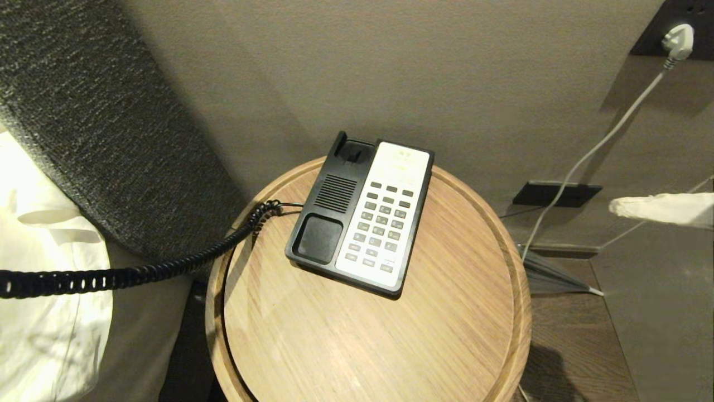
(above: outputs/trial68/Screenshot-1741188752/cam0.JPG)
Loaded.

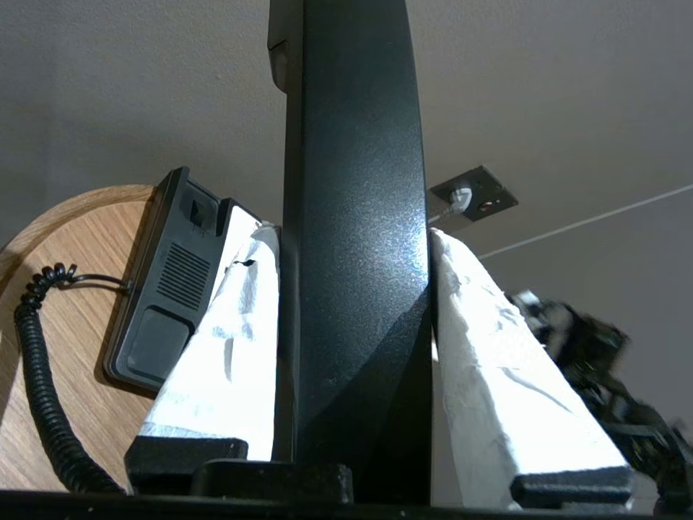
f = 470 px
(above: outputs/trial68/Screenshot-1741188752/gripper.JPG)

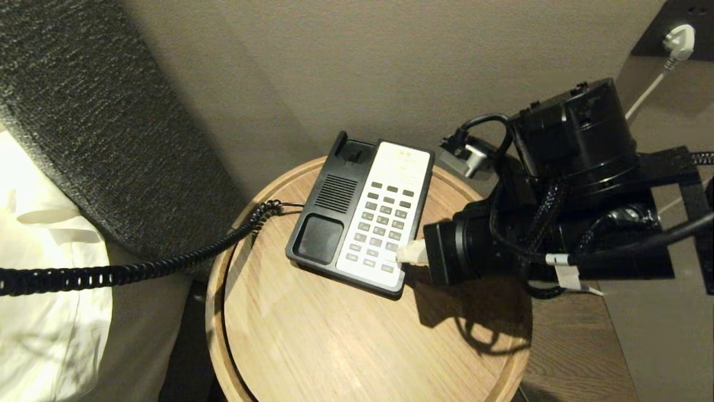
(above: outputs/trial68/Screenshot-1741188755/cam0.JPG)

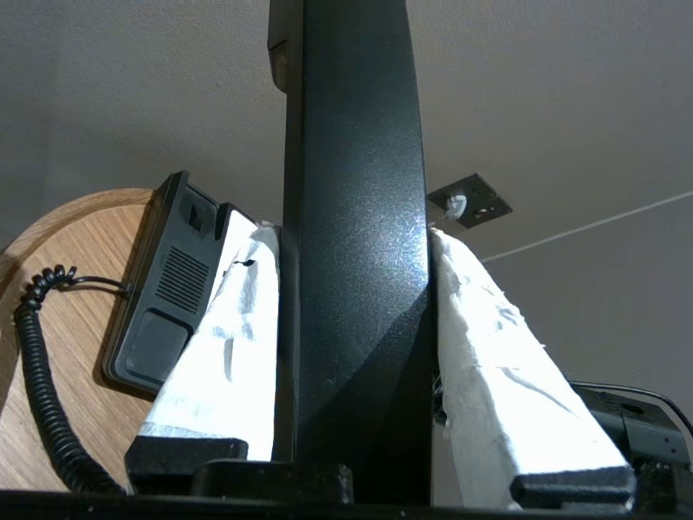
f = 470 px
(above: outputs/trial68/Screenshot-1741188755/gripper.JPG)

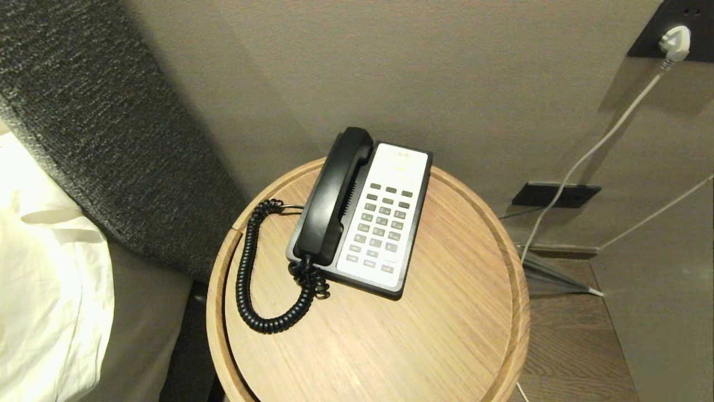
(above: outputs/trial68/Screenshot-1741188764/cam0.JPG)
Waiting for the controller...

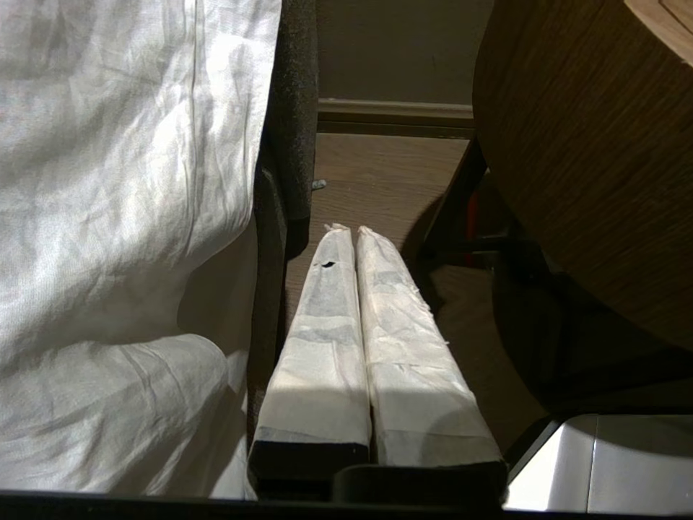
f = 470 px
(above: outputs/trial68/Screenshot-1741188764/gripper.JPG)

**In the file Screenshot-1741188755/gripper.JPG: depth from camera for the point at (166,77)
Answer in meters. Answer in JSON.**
{"answer_m": 0.451}

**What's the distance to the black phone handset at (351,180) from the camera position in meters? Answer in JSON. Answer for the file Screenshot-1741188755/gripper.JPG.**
{"answer_m": 0.108}

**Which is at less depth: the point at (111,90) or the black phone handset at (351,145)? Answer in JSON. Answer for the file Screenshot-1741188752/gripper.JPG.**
{"answer": "black phone handset at (351,145)"}

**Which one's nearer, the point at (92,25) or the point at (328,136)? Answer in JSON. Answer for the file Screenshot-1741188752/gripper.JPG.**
{"answer": "point at (328,136)"}

